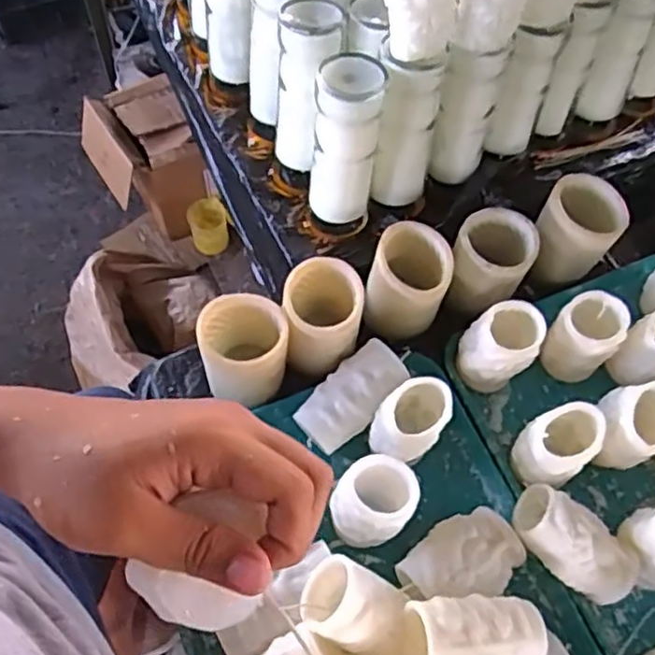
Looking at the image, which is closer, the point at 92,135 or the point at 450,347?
the point at 450,347

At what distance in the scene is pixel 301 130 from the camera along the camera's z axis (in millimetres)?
759

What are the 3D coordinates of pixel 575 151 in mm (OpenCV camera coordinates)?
(315, -224, 874)

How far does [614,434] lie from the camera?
2.165 ft

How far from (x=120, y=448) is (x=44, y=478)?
0.033 meters

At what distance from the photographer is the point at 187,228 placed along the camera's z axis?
1.268 m

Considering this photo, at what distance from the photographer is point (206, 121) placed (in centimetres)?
86.9

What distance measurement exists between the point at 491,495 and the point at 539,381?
0.481 ft

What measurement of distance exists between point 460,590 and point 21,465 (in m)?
0.443

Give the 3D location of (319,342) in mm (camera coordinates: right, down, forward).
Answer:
(-8, 14, 674)

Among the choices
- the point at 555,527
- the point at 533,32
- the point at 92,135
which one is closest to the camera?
the point at 555,527

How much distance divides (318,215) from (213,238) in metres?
0.513

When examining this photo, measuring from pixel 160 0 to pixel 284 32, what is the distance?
1.298 feet

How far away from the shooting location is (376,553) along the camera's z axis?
666 mm

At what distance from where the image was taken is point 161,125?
3.963 feet

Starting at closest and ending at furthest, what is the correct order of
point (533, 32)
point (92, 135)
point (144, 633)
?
point (533, 32) → point (144, 633) → point (92, 135)

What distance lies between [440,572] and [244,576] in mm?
390

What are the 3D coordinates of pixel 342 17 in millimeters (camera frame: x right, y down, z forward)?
(15, -308, 677)

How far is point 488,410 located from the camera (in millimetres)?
754

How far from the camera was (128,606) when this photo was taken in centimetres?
96.6

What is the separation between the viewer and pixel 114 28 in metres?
1.499

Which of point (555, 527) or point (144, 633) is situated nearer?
point (555, 527)

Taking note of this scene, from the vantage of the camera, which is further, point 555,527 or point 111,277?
point 111,277
